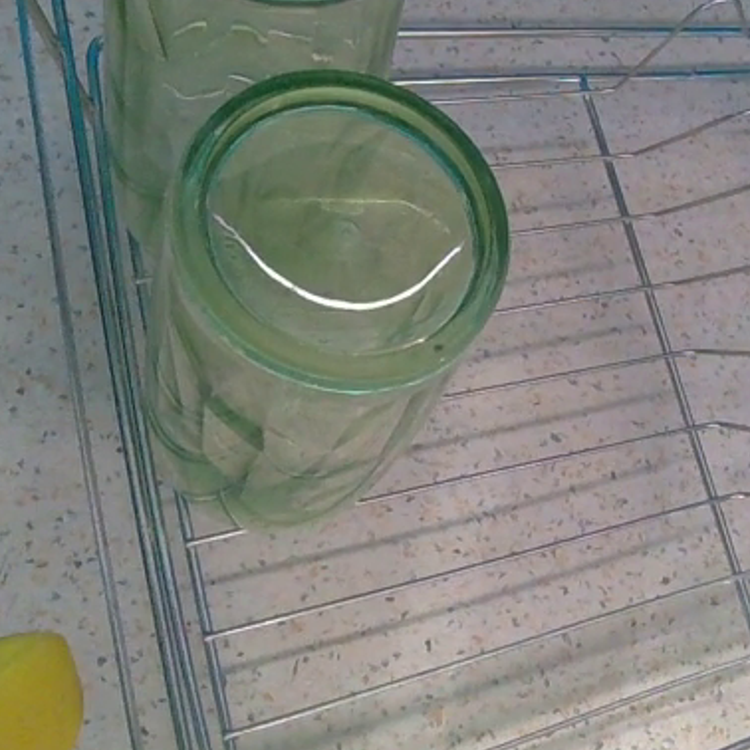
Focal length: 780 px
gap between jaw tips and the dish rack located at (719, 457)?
275 millimeters

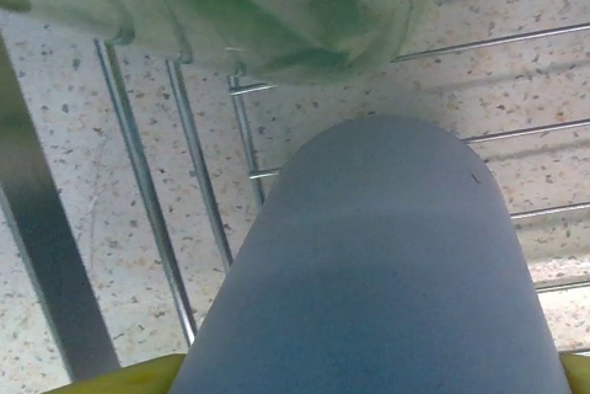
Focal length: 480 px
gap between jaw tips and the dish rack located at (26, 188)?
75 millimeters

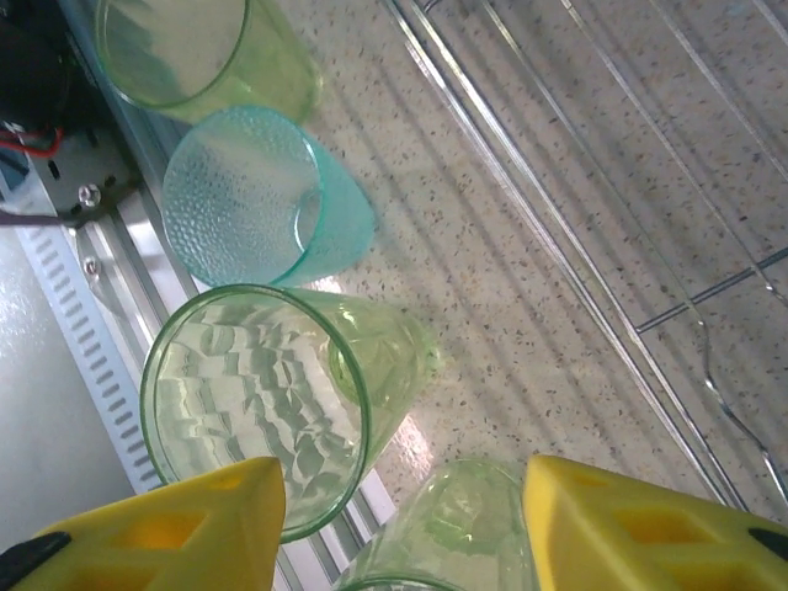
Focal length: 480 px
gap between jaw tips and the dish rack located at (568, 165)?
211 millimeters

